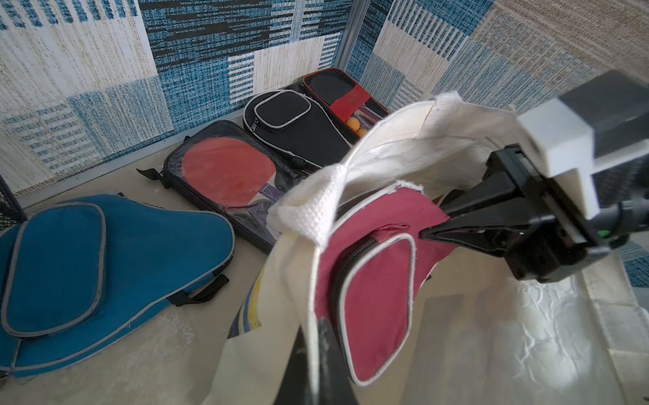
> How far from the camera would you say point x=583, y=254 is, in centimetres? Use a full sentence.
From the lens, point x=583, y=254 is about 18.2 cm away.
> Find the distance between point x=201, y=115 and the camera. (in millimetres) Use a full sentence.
The distance between the lens and point x=201, y=115 is 498 mm.
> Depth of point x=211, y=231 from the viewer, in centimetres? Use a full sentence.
Point x=211, y=231 appears at a camera distance of 34.9 cm.
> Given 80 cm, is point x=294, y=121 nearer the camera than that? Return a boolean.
True
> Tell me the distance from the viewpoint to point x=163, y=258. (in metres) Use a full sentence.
The range from the camera to point x=163, y=258 is 0.312 m.
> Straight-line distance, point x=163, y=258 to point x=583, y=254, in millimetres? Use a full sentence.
The actual distance between point x=163, y=258 and point x=583, y=254 is close to 438 mm.
